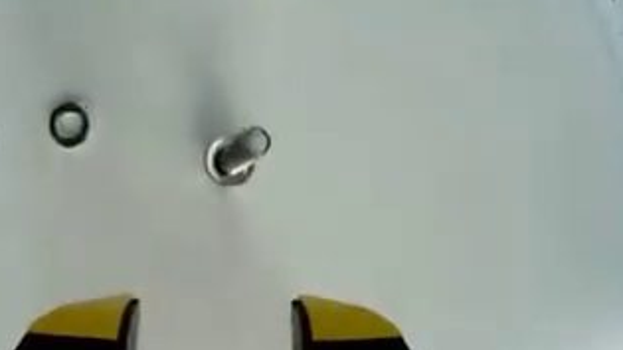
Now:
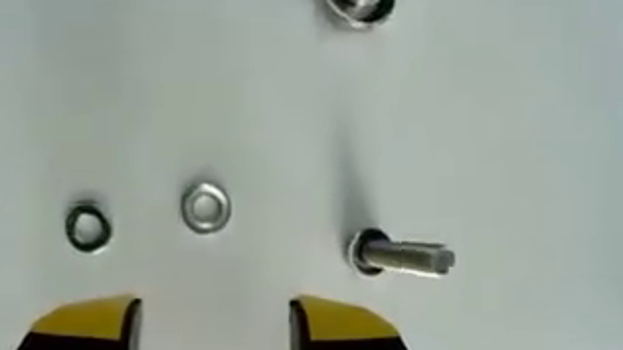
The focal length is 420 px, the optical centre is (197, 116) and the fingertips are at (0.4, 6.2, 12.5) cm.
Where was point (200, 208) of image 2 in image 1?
[67, 123]
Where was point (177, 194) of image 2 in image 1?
[45, 112]
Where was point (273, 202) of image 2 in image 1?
[133, 115]
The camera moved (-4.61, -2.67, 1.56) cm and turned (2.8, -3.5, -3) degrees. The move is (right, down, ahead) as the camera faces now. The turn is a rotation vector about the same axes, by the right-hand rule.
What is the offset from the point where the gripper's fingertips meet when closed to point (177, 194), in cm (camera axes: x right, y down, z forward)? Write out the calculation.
Same point in image 1: (45, 112)
Lens distortion: small
Corrected for the turn = (45, 112) rotated by (-2.8, 3.5, 3) degrees = (73, 125)
Shift in x = 73 - 177 = -104 px
Pixels from centre = 73 - 197 = -124 px
Depth = (focal length * move right - pixels from centre * move ahead) / shift = (420 * (-4.61) - (-124) * 1.56) / (-104) = (-1936.2 - (-193.44)) / (-104) = -1742.76 / (-104) = 16.8 cm
Right of the camera = (x - centre x) * depth / focal length = (177 - 197) * 16.8 / 420 = -0.8 cm
Down from the camera = (y - centre y) * depth / focal length = (194 - 116) * 16.8 / 420 = 3.1 cm
Offset = (right, down, depth) - fingertips = (-0.8, 3.1, 16.8) - (0.4, 6.2, 12.5) = (-1.2, -3.1, 4.3) cm
Would the fingertips close on that exact spot? no
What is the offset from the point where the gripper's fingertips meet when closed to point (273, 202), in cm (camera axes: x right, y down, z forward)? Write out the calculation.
Same point in image 1: (133, 115)
Lens distortion: small
Corrected for the turn = (133, 115) rotated by (-2.8, 3.5, 3) degrees = (159, 133)
Shift in x = 159 - 273 = -114 px
Pixels from centre = 159 - 197 = -38 px
Depth = (focal length * move right - pixels from centre * move ahead) / shift = (420 * (-4.61) - (-38) * 1.56) / (-114) = (-1936.2 - (-59.28)) / (-114) = -1876.92 / (-114) = 16.5 cm
Right of the camera: about 3.1 cm
Down from the camera: about 3.5 cm
Offset = (right, down, depth) - fingertips = (3.1, 3.5, 16.5) - (0.4, 6.2, 12.5) = (2.7, -2.7, 4.0) cm
Would the fingertips close on that exact spot? no
